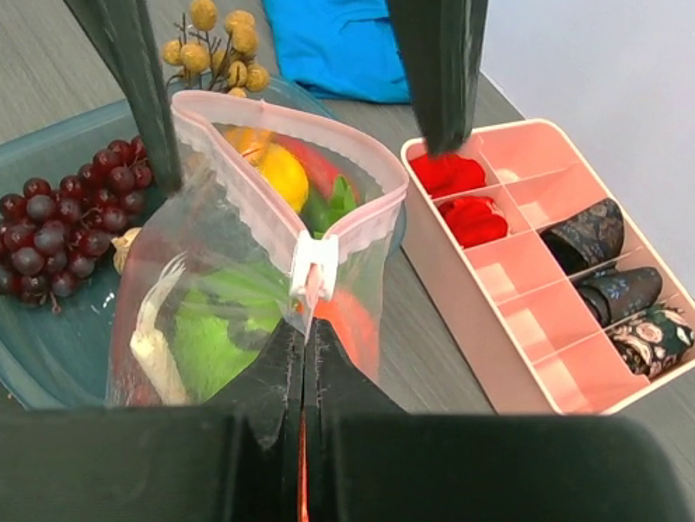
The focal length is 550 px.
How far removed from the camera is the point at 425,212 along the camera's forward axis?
0.522 meters

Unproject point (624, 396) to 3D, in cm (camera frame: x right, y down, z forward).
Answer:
(24.5, 12.0, 49.6)

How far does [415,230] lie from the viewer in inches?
21.51

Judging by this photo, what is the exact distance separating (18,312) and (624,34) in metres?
0.695

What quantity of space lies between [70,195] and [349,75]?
38.0 cm

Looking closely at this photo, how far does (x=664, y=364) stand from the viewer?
0.518m

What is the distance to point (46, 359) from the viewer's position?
1.324 ft

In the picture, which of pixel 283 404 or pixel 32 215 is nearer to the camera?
pixel 283 404

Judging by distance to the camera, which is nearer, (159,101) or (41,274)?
(159,101)

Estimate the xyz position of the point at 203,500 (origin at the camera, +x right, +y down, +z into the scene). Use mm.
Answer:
(-9, 15, 33)

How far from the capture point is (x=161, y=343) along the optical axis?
0.198m

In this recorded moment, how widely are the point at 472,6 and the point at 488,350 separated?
412 millimetres

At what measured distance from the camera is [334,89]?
25.77 inches

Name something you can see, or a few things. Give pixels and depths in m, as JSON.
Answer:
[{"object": "white slider", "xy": [313, 271], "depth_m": 0.126}]

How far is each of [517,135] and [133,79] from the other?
589 mm

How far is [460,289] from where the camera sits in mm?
511

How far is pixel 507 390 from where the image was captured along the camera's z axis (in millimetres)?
491

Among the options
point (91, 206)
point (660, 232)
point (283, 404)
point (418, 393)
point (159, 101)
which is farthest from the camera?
point (660, 232)
